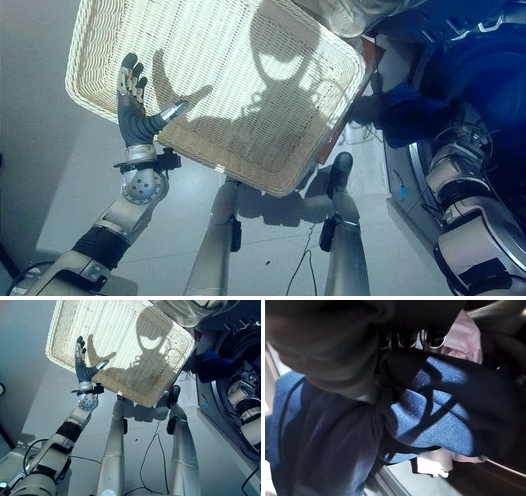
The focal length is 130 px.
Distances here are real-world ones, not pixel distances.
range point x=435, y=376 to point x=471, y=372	2 cm
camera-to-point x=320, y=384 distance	7 cm
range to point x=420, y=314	7 cm
